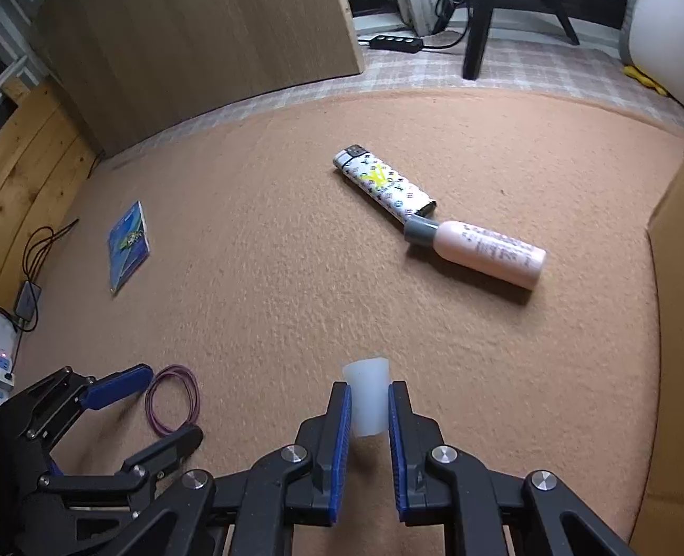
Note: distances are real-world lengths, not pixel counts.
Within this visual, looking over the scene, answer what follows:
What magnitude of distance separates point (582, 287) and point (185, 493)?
0.18 metres

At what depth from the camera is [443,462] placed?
0.223 feet

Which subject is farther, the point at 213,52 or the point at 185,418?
the point at 213,52

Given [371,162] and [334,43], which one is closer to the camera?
[371,162]

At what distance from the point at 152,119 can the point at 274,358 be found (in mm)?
475

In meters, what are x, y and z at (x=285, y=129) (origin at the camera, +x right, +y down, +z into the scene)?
(-0.054, -0.139, 0.278)

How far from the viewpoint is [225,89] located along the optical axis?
349 mm

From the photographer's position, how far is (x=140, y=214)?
0.988 feet

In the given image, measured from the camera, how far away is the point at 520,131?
7.46 inches

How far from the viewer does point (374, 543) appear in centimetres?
11.0

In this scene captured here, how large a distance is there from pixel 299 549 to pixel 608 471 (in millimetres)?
153

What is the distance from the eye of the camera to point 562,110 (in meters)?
0.19

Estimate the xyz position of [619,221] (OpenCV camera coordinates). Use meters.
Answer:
(0.160, -0.038, 0.136)

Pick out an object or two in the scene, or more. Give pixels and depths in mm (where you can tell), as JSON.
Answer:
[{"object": "ring", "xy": [174, 370]}, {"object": "pink bottle", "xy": [488, 254], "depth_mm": 139}, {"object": "open cardboard box", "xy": [682, 311]}, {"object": "small translucent white cap", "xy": [365, 390], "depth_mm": 115}, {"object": "patterned lighter", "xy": [385, 185], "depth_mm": 187}]

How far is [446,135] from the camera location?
208 millimetres

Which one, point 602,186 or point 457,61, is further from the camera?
point 457,61

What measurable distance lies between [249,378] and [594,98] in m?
0.35

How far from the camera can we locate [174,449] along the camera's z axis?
0.476 feet
